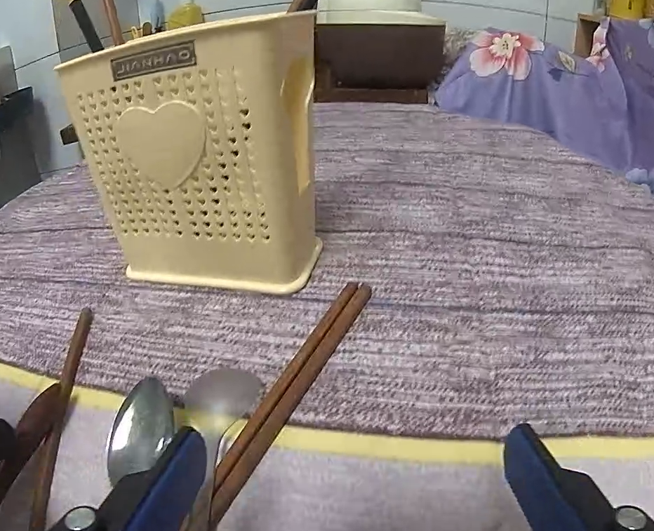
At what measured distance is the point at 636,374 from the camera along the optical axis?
0.17 m

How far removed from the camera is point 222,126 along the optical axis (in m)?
0.20

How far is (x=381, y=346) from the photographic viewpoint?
214 mm

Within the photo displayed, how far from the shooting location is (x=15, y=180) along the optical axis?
33.57 inches

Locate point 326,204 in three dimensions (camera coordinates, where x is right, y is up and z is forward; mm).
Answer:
(-1, 49, 344)

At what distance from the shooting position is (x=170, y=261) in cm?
26.6

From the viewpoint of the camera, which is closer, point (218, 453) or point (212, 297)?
point (218, 453)

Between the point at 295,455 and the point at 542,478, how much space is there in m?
0.11

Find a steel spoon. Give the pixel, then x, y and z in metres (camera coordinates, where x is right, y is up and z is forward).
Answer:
[139,433], at (-0.079, -0.067, 0.157)

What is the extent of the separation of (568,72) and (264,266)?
73.0 cm

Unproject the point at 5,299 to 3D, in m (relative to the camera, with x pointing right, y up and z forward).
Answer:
(-0.262, -0.019, 0.278)

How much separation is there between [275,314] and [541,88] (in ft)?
2.21

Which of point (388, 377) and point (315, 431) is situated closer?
point (315, 431)

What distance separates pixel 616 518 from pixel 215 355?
0.20 metres

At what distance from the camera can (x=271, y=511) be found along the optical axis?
14.4 centimetres

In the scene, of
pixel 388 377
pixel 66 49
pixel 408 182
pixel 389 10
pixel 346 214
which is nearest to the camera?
pixel 388 377

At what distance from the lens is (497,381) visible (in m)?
0.19

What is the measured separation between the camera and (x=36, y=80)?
803mm
